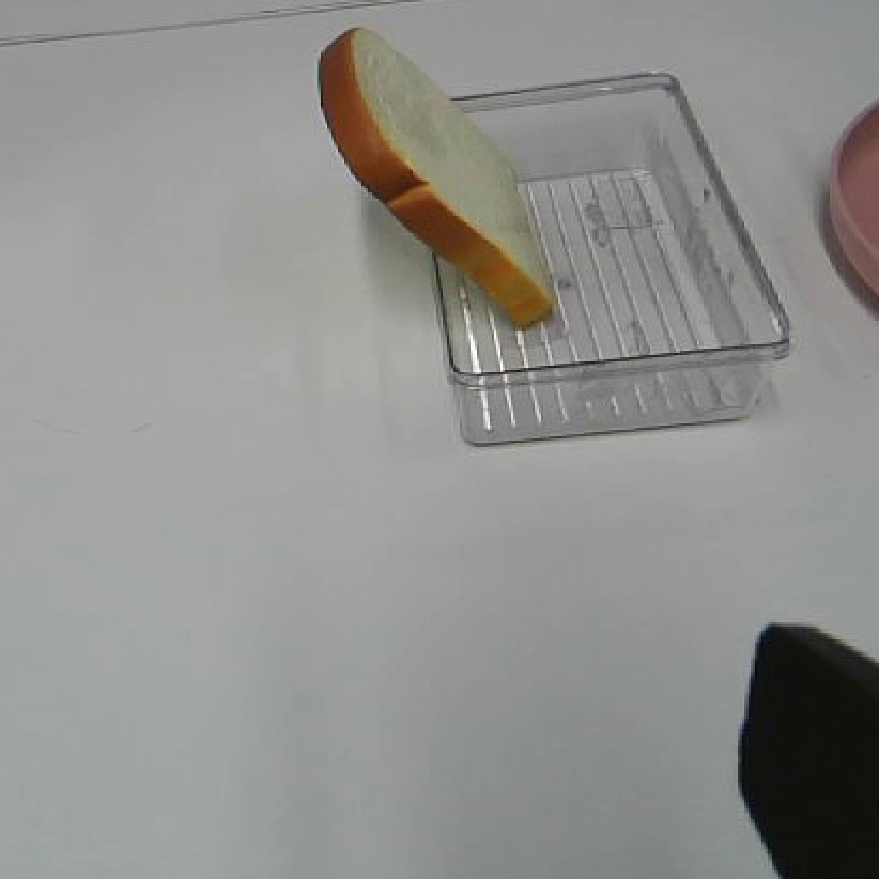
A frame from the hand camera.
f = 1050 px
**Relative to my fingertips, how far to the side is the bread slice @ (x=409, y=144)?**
Close to 4.0 centimeters right.

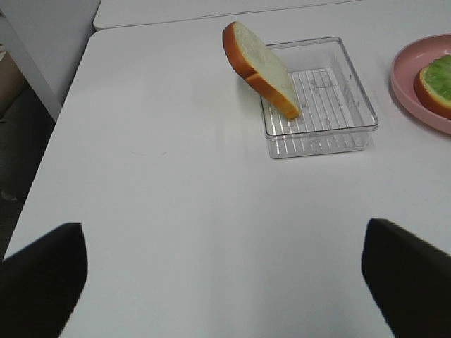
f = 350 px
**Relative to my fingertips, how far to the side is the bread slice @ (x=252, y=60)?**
Close to 4.0 centimeters right.

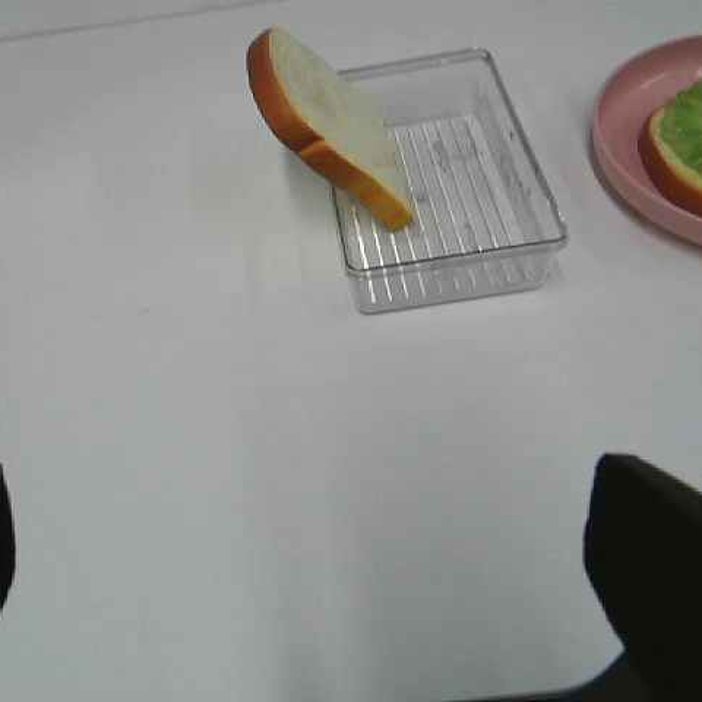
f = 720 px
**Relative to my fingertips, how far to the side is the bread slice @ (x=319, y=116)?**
Close to 1.8 centimeters right.

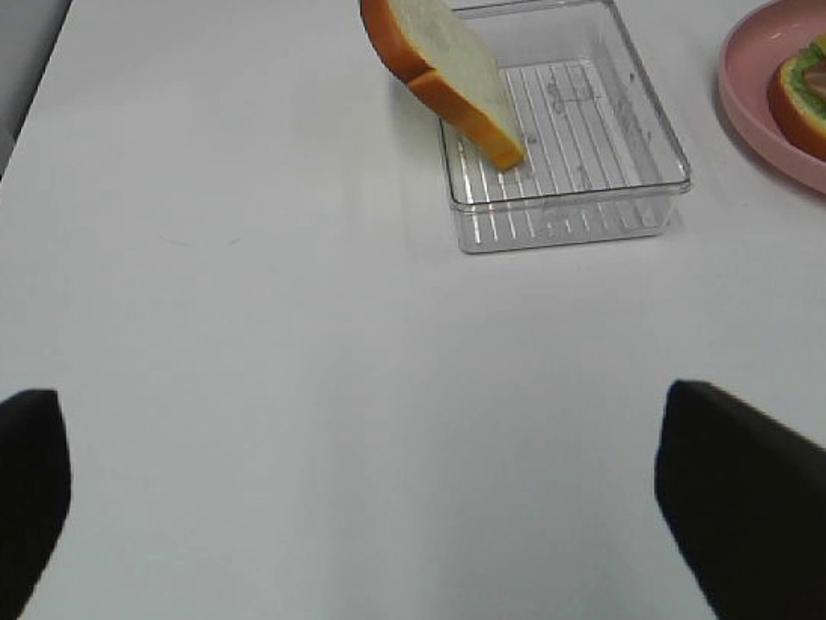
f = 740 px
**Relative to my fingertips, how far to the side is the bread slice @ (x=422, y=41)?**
Close to 4.0 centimeters right.

